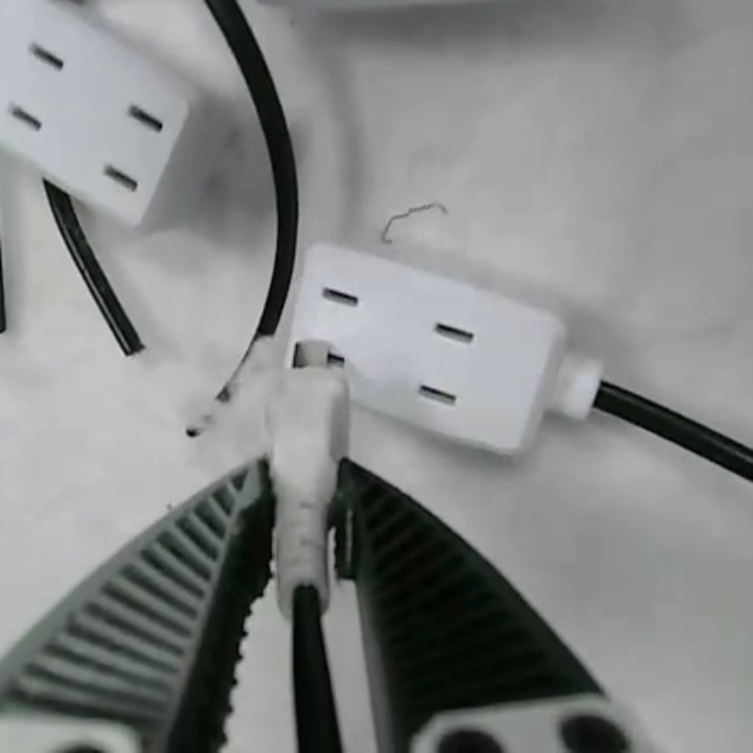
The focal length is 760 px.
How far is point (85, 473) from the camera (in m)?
0.193
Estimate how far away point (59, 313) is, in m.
0.182
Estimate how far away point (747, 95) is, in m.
0.125
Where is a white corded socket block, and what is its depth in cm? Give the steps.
Position in the image: (468, 363)
Opposite edges: (296, 308), (591, 404)
Size in pixels = sqrt((591 - 296)^2 + (404 - 308)^2) = 310 px
Actual size ≈ 5.8 cm
Depth = focal length * actual size / size in pixels = 760 * 5.8 / 310 = 14.2 cm
